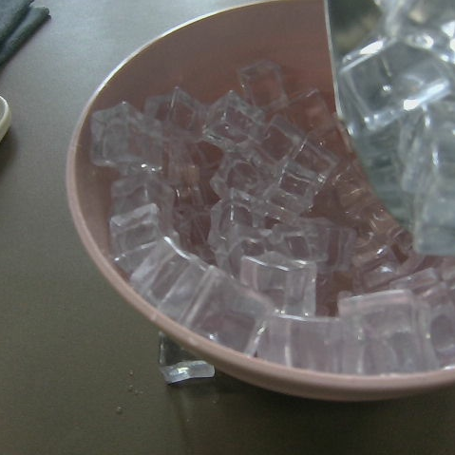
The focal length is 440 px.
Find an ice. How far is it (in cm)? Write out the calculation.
Pixel: (228, 312)
Endpoints: (196, 295), (262, 328)
Size in the image = √((262 − 196)² + (328 − 295)²) = 74 px
Physical size ≈ 2.3 cm
Distance = focal length × physical size ÷ size in the image = 440 × 2.3 ÷ 74 = 13.7 cm
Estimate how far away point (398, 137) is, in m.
0.14
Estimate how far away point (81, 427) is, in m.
0.20
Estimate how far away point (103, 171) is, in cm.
17.8
